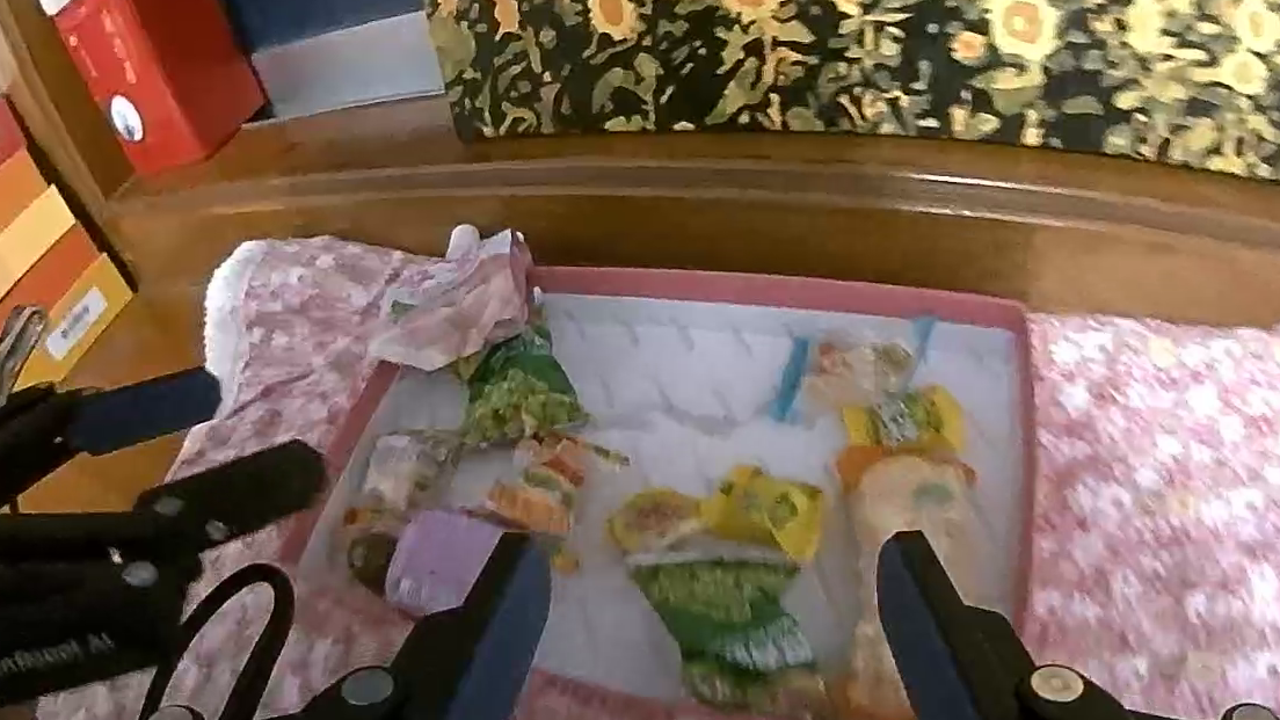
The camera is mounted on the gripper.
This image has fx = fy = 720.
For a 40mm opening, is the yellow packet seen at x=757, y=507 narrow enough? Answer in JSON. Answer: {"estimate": true}
